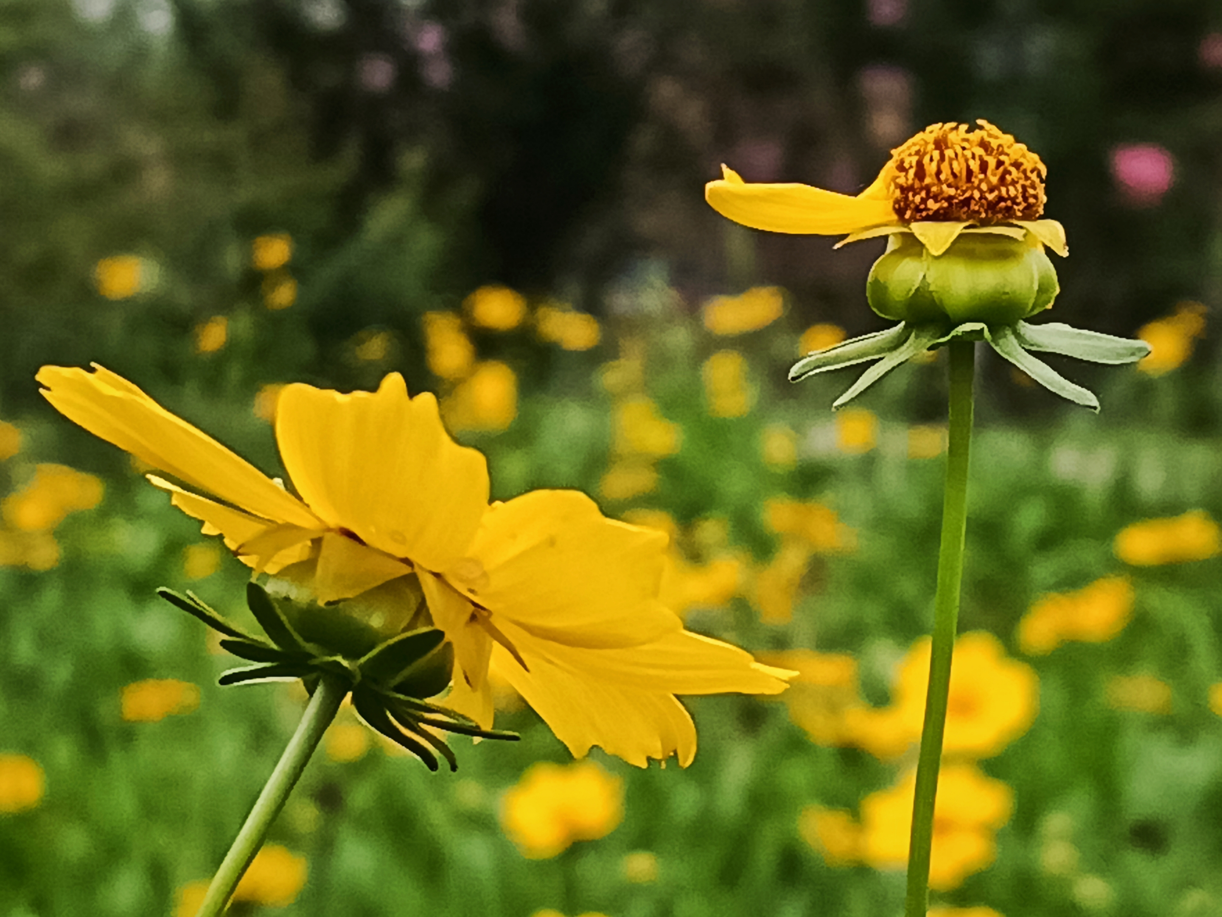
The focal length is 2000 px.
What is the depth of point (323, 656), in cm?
14.3
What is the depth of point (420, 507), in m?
0.14
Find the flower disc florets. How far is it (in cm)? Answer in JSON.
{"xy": [965, 176], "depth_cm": 17.5}
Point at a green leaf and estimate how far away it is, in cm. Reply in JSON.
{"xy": [1080, 342], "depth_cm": 15.7}
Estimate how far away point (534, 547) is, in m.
0.13
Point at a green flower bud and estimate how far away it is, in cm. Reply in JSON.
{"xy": [963, 281], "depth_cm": 15.9}
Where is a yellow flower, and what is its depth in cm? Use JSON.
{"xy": [453, 544], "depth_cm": 13.8}
